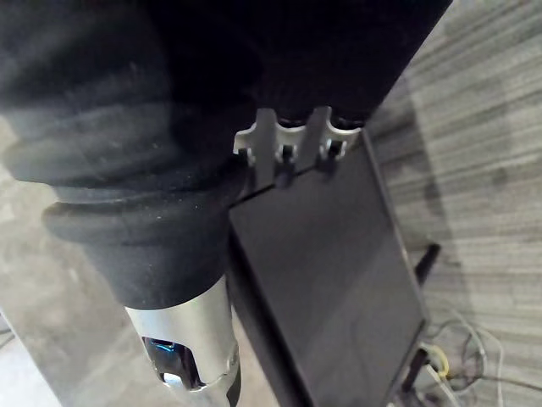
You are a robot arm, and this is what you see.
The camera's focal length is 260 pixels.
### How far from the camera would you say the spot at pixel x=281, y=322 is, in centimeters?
around 33.1cm

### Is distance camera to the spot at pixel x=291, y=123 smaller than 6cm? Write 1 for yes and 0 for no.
0

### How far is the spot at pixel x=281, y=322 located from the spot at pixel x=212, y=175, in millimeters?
around 309mm

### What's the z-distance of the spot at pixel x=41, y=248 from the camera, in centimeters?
around 19.9cm

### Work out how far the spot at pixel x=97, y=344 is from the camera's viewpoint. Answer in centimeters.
around 21.4cm

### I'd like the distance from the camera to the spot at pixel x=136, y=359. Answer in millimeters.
around 229mm

